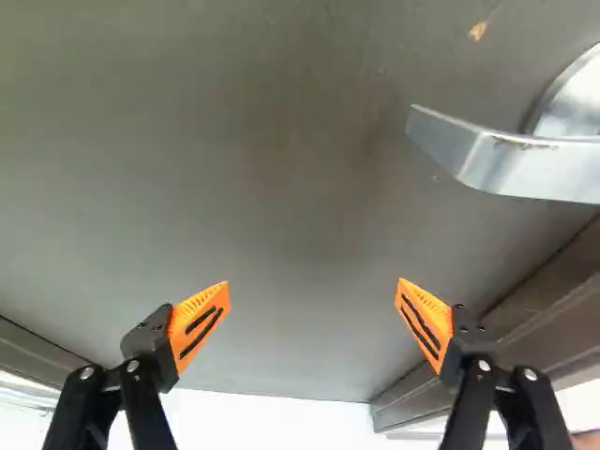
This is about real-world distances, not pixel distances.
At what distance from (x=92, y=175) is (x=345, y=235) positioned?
211 mm

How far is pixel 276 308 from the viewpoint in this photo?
0.309 m

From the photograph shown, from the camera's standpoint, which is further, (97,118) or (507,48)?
(97,118)

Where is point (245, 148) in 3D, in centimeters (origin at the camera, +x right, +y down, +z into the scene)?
(-4.3, -5.8, 15.1)

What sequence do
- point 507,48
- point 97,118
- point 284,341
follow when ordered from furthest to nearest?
point 284,341 > point 97,118 > point 507,48

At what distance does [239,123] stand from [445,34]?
0.118 metres

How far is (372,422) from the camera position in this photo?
2.452 feet

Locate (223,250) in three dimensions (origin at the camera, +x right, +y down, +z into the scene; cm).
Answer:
(-8.7, 1.6, 22.7)

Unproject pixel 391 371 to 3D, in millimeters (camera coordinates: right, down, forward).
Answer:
(184, 304, 493)

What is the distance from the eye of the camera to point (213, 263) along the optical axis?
24.4 centimetres

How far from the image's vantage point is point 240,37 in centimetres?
11.0

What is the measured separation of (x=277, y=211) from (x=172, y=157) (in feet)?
0.278

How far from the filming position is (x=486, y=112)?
0.418 feet

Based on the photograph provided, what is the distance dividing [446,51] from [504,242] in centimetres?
16.9

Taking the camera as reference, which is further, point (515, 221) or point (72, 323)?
point (72, 323)

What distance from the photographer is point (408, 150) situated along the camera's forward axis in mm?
146

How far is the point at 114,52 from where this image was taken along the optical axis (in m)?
0.116

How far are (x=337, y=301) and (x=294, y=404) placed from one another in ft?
2.335

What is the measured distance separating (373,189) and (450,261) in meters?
0.121

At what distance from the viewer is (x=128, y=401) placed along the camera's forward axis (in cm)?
8.8

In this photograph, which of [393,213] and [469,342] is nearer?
[469,342]

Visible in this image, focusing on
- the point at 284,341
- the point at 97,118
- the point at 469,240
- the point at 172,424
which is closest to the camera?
the point at 97,118

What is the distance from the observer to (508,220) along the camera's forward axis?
18.0 centimetres
